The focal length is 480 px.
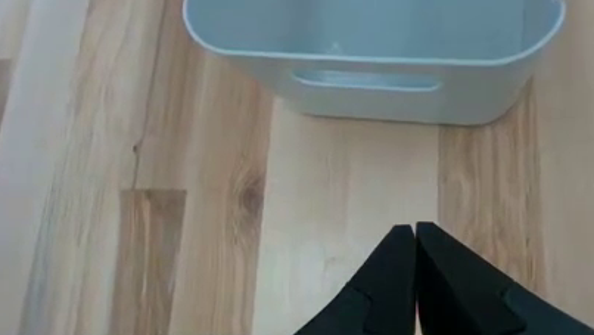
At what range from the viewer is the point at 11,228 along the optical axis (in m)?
0.291

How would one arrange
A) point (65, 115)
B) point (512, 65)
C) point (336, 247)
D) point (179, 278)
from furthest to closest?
1. point (65, 115)
2. point (179, 278)
3. point (336, 247)
4. point (512, 65)

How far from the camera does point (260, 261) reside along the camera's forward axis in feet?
0.781

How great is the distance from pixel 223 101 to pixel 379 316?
0.218 m

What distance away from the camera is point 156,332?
24.7cm

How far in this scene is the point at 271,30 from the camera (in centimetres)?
23.9

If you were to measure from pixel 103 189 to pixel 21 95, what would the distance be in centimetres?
9.1

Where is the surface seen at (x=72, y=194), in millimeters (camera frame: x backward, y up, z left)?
(-284, -15, 122)

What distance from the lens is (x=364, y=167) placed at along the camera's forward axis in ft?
0.763

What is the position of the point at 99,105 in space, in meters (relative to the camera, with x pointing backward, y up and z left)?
(-0.294, 0.036, 0.112)

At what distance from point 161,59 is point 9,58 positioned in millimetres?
108

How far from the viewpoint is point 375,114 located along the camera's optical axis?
222mm

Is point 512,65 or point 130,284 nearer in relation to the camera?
point 512,65

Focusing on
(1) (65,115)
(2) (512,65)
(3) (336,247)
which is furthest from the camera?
(1) (65,115)

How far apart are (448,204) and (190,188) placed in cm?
13.3

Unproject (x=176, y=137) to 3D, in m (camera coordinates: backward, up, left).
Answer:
(-0.272, 0.016, 0.064)

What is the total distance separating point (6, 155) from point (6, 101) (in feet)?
0.118

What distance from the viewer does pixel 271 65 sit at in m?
0.178

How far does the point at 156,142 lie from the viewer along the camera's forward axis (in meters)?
0.275

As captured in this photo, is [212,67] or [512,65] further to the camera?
[212,67]

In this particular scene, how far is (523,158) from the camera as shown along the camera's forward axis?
8.20 inches

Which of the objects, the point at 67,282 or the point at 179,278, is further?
the point at 67,282

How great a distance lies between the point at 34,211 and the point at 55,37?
0.110m
